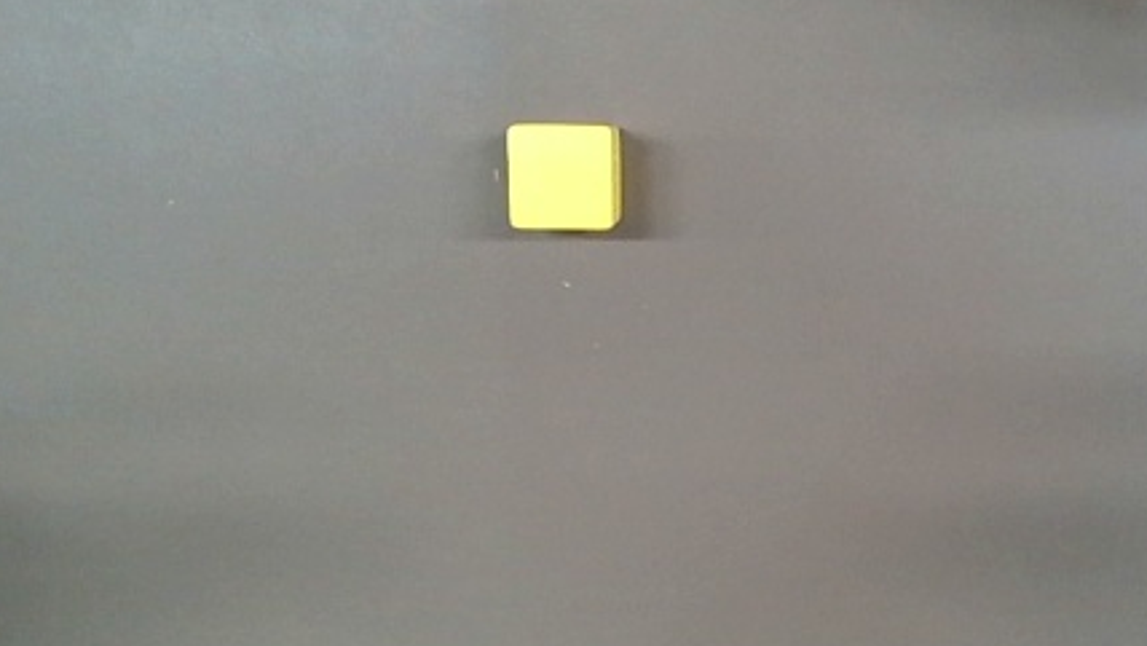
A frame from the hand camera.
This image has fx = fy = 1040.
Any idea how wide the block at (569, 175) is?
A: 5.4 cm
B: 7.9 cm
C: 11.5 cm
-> A
